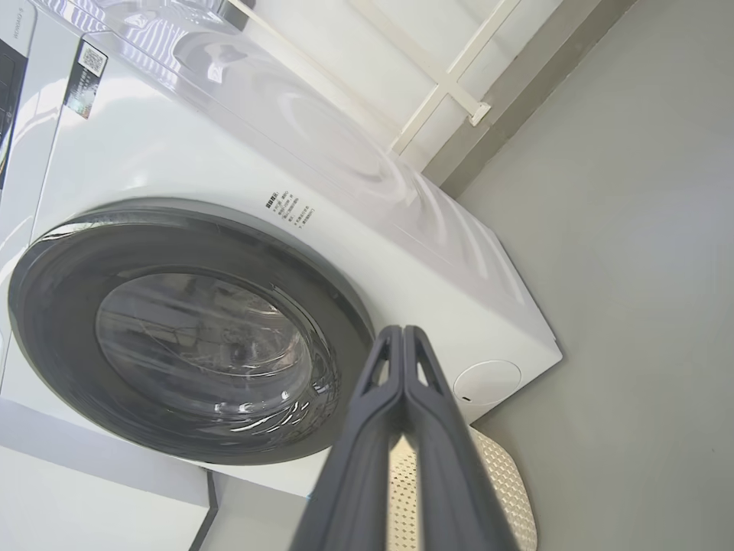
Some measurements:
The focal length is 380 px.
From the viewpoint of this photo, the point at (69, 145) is 36.8 cm away.
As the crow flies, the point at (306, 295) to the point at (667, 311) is 44.8 cm.
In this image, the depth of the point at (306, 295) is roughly 42.2 cm.
